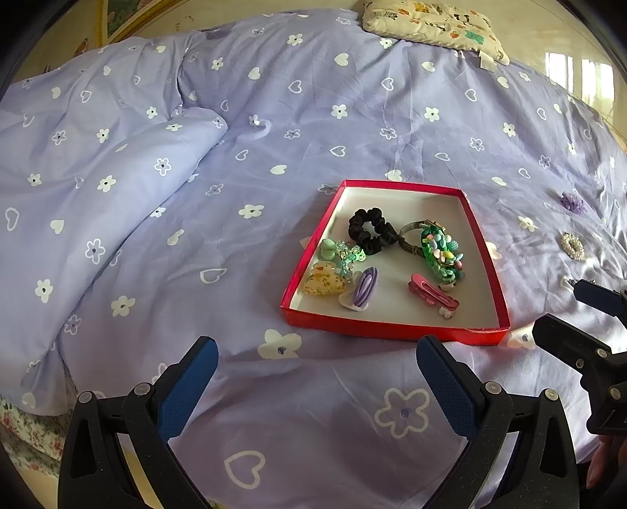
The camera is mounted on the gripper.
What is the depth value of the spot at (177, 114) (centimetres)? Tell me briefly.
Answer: It's about 57.7 cm away.
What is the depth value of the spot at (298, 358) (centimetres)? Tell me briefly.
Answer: It's about 19.9 cm away.
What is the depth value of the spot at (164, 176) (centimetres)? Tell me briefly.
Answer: It's about 43.8 cm away.
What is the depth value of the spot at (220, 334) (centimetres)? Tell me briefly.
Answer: It's about 23.2 cm away.
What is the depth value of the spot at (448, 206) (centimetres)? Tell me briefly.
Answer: It's about 35.8 cm away.
